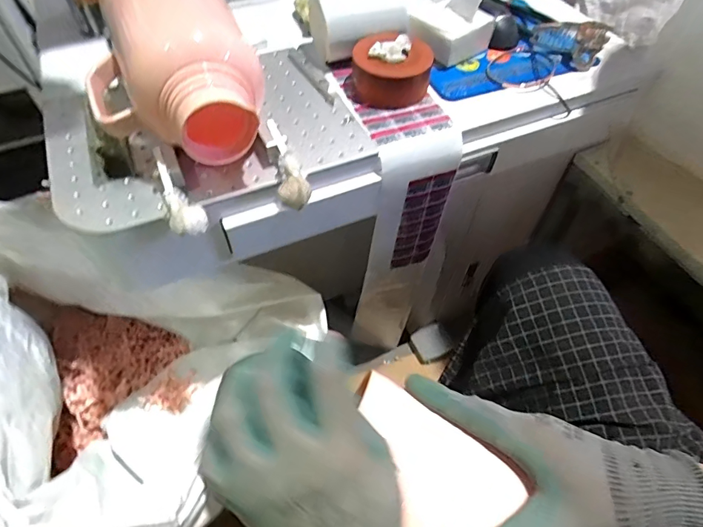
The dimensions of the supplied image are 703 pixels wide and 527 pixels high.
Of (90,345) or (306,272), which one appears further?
(306,272)

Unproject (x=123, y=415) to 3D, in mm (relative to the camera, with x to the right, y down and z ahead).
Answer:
(-365, 243, 710)

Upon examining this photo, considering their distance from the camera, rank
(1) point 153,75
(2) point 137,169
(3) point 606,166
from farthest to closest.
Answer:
(3) point 606,166, (2) point 137,169, (1) point 153,75

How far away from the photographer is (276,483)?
22.7 cm

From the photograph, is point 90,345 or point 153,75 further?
point 90,345

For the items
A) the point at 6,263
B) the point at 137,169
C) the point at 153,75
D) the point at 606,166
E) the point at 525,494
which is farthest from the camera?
the point at 6,263

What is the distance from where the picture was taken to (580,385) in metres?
0.453

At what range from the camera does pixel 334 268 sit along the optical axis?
1.095 metres

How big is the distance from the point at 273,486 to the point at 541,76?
2.061 feet

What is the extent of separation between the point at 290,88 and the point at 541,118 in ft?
1.093

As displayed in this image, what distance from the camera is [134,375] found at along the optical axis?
870mm

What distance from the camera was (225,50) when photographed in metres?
0.415

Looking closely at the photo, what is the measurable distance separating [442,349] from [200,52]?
733mm

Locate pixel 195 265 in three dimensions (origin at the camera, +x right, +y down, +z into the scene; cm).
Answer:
(-18.2, 0.2, 51.8)

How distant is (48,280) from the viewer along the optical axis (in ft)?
2.676

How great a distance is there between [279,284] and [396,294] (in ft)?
0.661

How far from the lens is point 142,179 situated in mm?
464

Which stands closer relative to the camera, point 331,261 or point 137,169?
point 137,169

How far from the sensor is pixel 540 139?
60.5cm

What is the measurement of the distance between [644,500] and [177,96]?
461mm

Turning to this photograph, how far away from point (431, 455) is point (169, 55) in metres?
0.413

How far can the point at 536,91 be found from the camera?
589mm

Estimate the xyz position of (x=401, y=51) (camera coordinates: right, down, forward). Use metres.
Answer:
(0.061, -0.260, 0.544)
